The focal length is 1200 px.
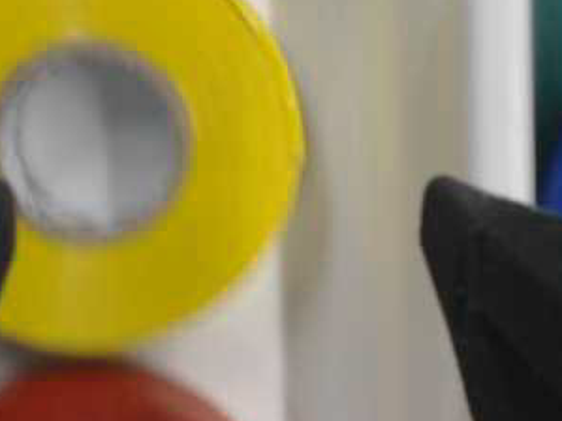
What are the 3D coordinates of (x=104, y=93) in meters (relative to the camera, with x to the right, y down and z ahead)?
(-0.033, -0.022, 0.223)

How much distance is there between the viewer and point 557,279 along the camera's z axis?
12.2 cm

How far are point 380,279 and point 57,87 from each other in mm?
71

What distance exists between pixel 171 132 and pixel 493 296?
10.0cm

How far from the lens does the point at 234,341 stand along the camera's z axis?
231mm

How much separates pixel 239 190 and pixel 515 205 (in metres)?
0.068

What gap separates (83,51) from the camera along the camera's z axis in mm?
204

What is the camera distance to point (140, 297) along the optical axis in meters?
0.210

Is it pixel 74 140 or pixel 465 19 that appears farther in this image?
pixel 74 140

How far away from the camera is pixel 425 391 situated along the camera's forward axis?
213 mm

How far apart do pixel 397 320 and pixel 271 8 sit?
6.2 cm

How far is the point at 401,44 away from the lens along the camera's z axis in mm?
218

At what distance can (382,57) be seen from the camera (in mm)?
220

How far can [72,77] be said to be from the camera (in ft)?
0.732

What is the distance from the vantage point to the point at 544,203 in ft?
0.696

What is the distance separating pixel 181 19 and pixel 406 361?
0.074 m

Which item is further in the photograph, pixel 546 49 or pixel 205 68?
pixel 546 49

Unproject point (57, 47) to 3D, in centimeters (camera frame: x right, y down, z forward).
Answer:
(-3.8, -2.8, 20.3)

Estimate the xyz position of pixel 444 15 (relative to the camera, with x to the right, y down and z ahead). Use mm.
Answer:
(29, -34, 212)

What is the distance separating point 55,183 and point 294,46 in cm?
5.2

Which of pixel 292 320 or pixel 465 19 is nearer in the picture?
pixel 465 19
